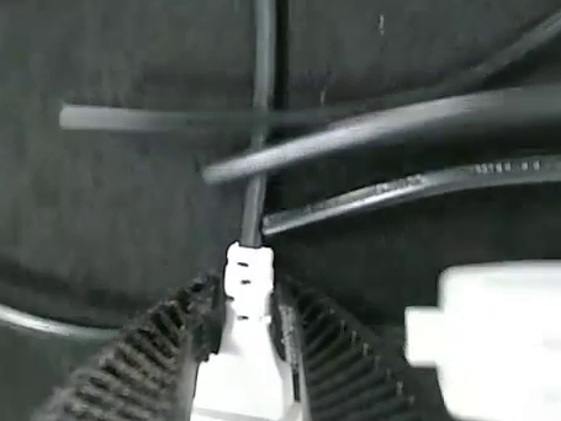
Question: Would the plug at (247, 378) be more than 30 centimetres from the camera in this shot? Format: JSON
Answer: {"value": false}

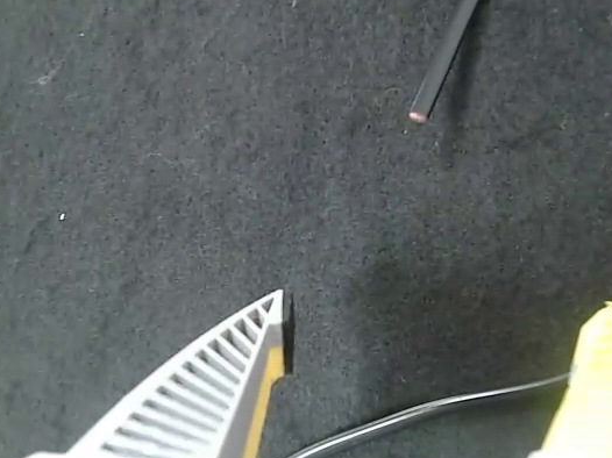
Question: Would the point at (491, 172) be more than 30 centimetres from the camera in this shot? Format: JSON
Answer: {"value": false}

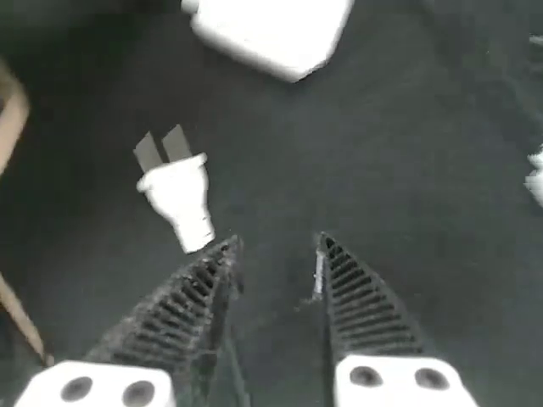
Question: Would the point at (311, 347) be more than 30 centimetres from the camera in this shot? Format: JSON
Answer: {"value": false}

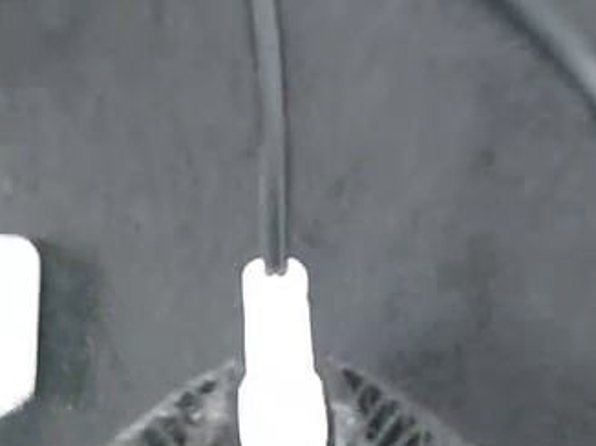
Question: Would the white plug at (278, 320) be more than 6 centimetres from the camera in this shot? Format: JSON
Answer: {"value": true}

